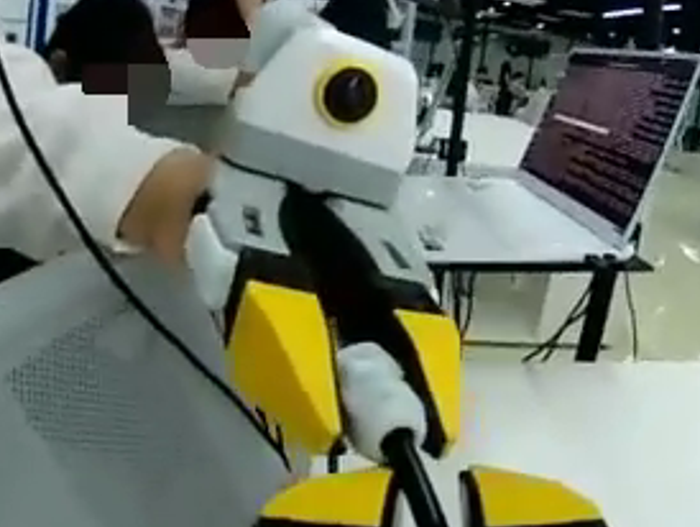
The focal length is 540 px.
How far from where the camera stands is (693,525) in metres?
0.356

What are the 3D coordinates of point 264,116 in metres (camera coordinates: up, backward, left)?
(0.055, -0.200, 0.034)

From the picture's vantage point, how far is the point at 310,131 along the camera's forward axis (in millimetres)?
204

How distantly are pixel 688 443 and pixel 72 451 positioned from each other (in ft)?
1.795

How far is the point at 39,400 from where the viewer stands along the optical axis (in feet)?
0.727

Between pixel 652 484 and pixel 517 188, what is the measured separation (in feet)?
1.723

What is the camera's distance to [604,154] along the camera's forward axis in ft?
2.082

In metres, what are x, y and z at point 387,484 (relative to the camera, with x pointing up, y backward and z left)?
(-0.044, -0.102, -0.006)

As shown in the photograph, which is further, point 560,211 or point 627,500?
point 560,211

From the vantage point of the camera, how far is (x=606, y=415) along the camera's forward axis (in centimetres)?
52.1

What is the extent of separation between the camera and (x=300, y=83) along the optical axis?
0.657ft

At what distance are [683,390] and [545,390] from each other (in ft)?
0.610

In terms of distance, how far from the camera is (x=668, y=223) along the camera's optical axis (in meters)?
4.440

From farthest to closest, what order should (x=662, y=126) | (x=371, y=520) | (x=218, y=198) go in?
(x=662, y=126), (x=218, y=198), (x=371, y=520)

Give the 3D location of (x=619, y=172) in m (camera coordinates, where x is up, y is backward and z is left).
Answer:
(0.110, -0.593, -0.326)

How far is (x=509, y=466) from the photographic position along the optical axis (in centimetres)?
45.1

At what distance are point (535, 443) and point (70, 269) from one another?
0.426 metres

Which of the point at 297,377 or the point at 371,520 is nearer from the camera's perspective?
the point at 371,520

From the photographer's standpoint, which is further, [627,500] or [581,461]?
[581,461]

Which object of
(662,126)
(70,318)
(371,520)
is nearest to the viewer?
(371,520)

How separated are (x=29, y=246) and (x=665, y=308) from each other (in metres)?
3.175

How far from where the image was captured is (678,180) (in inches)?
202.08

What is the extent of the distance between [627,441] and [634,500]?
0.091 meters
